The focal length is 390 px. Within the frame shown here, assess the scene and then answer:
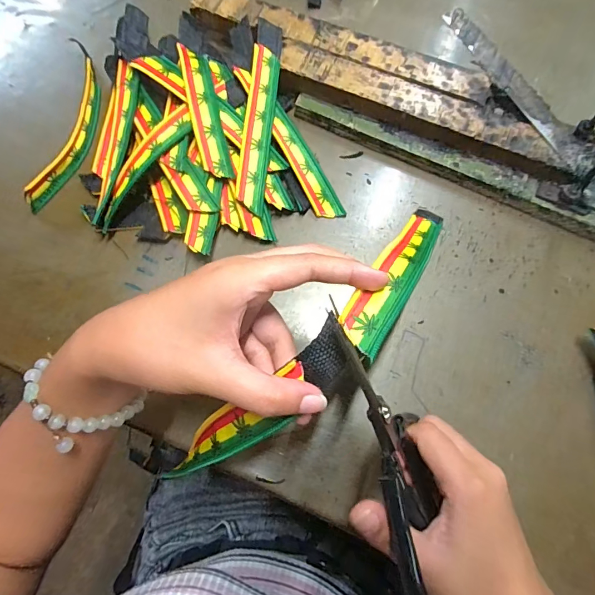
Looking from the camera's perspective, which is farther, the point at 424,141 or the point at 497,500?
the point at 424,141

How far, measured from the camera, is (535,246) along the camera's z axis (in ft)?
1.230

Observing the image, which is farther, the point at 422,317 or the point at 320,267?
the point at 422,317

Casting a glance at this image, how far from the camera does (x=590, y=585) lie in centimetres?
29.6

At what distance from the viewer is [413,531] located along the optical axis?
8.49 inches

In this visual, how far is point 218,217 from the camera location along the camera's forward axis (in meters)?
0.365

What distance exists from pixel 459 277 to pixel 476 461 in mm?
187

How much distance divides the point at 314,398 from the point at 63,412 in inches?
5.38

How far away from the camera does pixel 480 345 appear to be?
34.9cm

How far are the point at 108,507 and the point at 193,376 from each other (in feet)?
3.356

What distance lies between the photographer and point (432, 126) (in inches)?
14.66

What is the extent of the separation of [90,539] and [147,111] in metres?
1.012

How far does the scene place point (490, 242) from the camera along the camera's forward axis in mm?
376

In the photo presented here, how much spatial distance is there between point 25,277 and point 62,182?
0.100 meters

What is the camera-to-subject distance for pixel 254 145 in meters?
0.361

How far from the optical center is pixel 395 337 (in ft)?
1.150

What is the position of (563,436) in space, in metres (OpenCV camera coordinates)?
(0.226, 0.118, 0.327)

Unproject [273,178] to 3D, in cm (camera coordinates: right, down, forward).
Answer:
(-2.2, -11.6, 37.8)

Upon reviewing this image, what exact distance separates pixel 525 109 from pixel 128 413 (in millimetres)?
429

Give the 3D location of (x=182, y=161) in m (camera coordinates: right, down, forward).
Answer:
(-0.105, -0.126, 0.362)

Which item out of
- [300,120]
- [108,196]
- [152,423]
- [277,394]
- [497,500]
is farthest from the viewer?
[300,120]

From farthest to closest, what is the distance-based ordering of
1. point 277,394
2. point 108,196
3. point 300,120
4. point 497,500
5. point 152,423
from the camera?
1. point 300,120
2. point 108,196
3. point 152,423
4. point 497,500
5. point 277,394

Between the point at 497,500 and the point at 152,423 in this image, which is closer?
the point at 497,500
